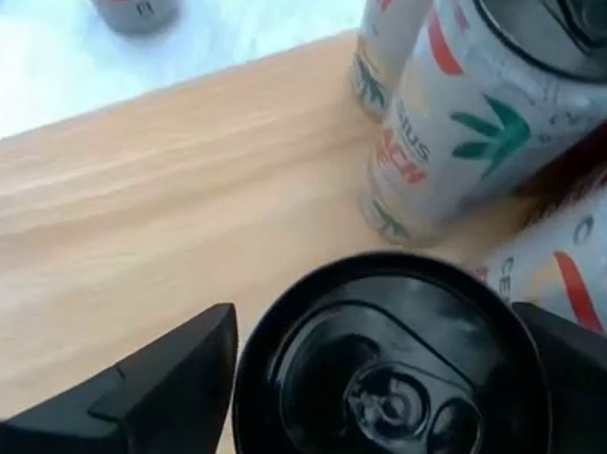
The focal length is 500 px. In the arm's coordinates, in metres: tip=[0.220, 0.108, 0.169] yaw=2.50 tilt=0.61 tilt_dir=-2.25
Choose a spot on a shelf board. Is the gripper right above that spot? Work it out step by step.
Shelf board: at (118, 191)
Going straight down, the gripper lands at: (374, 336)
Gap right in the picture ≈ -0.111 m
Gap up in the picture ≈ 0.080 m
Picture right, in the arm's axes = (cos(yaw), sin(yaw)) = (cos(2.50), sin(2.50)) = (-0.801, 0.598)
Picture up, in the arm's axes = (-sin(yaw), cos(yaw)) = (-0.598, -0.801)
Move = gap right × picture right + gap up × picture up = -0.111 × (-0.801, 0.598) + 0.080 × (-0.598, -0.801) = (0.041, -0.130) m
Goal = tip + move = (0.220, 0.108) + (0.041, -0.130) = (0.261, -0.022) m
Distance to move = √(0.041² + (-0.130)²) = 0.136 m
Lined up (within 0.02 m)? 0.136 ≥ 0.02, so no
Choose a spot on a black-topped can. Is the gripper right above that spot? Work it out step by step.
Black-topped can: at (391, 388)
Going straight down, the gripper lands at: (374, 336)
Gap right in the picture ≈ 0.001 m
Gap up in the picture ≈ -0.011 m
Picture right, in the arm's axes = (cos(yaw), sin(yaw)) = (cos(2.50), sin(2.50)) = (-0.801, 0.598)
Picture up, in the arm's axes = (-sin(yaw), cos(yaw)) = (-0.598, -0.801)
Move = gap right × picture right + gap up × picture up = 0.001 × (-0.801, 0.598) + (-0.011) × (-0.598, -0.801) = (0.006, 0.009) m
Goal = tip + move = (0.220, 0.108) + (0.006, 0.009) = (0.226, 0.117) m
Distance to move = √(0.006² + 0.009²) = 0.011 m
Lined up (within 0.02 m)? 0.011 < 0.02, so yes
